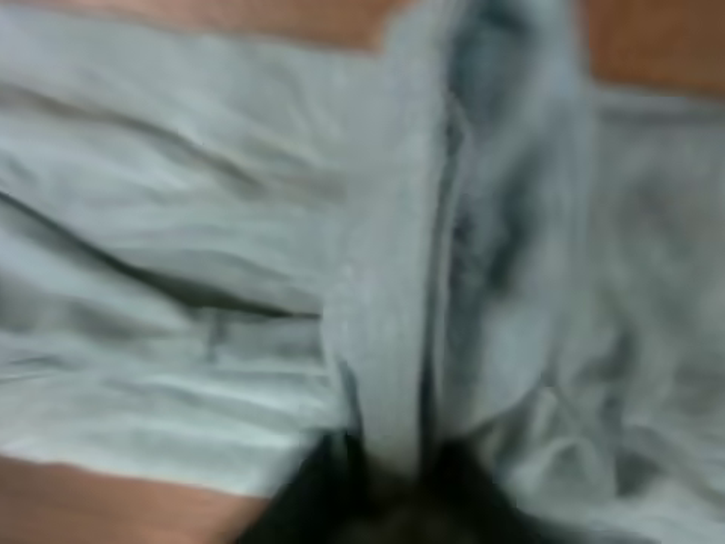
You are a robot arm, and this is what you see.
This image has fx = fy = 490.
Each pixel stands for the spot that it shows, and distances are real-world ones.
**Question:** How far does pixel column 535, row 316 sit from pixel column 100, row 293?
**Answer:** 0.178 meters.

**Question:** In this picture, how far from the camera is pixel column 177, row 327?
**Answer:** 0.208 meters.

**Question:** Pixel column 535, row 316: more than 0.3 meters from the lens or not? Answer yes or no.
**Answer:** No.

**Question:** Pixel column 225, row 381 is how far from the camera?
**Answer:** 0.211 meters.

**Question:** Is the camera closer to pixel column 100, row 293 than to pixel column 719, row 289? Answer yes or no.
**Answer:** No.

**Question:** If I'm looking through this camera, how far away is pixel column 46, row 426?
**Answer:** 0.250 meters.

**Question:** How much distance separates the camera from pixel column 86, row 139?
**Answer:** 0.194 meters.

